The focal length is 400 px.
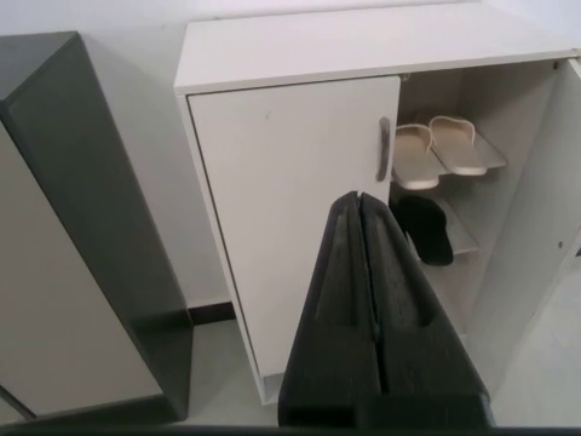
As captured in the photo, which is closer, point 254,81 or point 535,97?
point 254,81

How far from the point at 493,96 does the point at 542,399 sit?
74.8 cm

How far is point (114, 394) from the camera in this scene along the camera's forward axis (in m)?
0.834

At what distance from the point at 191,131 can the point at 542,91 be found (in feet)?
1.608

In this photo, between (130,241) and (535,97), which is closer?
(535,97)

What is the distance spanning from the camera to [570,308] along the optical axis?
1.071m

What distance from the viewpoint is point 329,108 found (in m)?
0.480

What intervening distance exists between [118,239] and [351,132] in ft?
1.456

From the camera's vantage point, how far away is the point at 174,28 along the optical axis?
0.678 m

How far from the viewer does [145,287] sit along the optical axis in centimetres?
80.9

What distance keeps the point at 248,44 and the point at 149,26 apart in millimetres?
222

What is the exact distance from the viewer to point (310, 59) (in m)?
0.485

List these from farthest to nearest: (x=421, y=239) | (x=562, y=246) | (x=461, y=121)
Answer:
1. (x=421, y=239)
2. (x=461, y=121)
3. (x=562, y=246)

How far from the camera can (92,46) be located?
0.684 meters

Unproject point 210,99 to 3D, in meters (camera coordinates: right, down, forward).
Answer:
(-0.088, -0.131, 0.454)

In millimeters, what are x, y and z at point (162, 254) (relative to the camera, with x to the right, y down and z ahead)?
(-294, 85, 959)

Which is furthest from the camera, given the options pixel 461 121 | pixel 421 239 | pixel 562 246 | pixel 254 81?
pixel 421 239

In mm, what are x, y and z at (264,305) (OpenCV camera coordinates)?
(-45, 154, 710)

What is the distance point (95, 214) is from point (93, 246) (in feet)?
0.169

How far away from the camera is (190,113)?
46.0 cm

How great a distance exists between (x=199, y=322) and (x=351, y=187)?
78.0 centimetres

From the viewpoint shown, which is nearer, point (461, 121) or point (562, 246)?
point (562, 246)

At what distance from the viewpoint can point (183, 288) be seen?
108.3 centimetres
